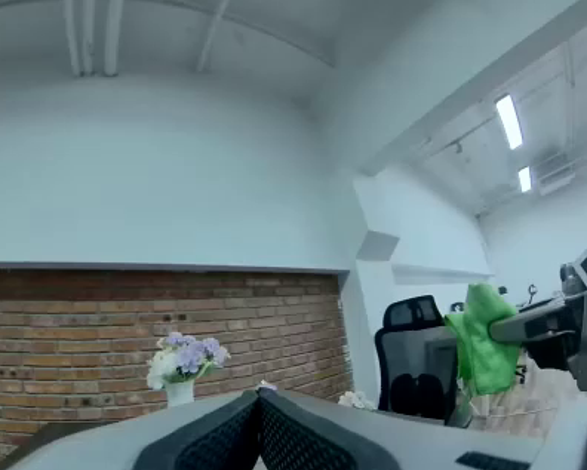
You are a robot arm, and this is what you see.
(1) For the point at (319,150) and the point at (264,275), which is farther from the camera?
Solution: point at (319,150)
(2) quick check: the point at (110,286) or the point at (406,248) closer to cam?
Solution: point at (110,286)
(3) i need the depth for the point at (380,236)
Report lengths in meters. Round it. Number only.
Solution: 1.5
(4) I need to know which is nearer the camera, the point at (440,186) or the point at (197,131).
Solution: point at (197,131)
